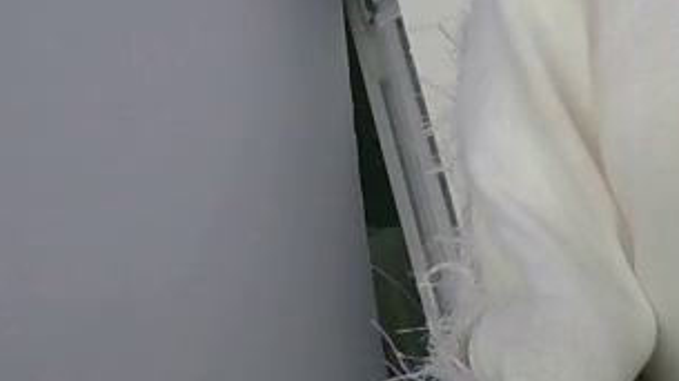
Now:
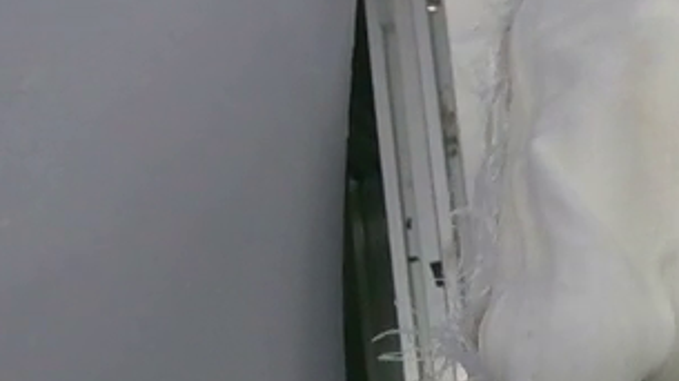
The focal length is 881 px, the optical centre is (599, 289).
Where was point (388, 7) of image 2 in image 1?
[381, 62]
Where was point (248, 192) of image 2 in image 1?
[205, 293]
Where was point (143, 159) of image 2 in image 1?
[16, 296]
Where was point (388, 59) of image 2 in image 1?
[389, 113]
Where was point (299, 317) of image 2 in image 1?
out of view
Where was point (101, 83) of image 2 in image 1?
out of view
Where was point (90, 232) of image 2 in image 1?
out of view
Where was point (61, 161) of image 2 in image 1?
out of view
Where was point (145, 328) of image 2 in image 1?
out of view
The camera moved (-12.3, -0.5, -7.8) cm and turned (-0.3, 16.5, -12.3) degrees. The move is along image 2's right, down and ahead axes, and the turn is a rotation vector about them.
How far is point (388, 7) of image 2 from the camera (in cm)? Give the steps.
Match in image 1: (381, 62)
Lens distortion: small
Without the rotation = (381, 62) rotated by (0.3, -16.5, 12.3) degrees = (148, -45)
Shift in x = 148 - 388 = -240 px
Pixels from centre = 148 - 599 = -451 px
Depth = (focal length * move right - pixels from centre * move ahead) / shift = (881 * (-12.3) - (-451) * (-7.8)) / (-240) = (-10836.3 - 3517.8) / (-240) = -14354.1 / (-240) = 59.8 cm
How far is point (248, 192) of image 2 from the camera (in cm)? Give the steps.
Match in image 1: (205, 293)
Lens distortion: small
Without the rotation = (205, 293) rotated by (0.3, -16.5, 12.3) degrees = (-143, 157)
Shift in x = -143 - 248 = -391 px
Pixels from centre = -143 - 599 = -742 px
Depth = (focal length * move right - pixels from centre * move ahead) / shift = (881 * (-12.3) - (-742) * (-7.8)) / (-391) = (-10836.3 - 5787.6) / (-391) = -16623.9 / (-391) = 42.5 cm
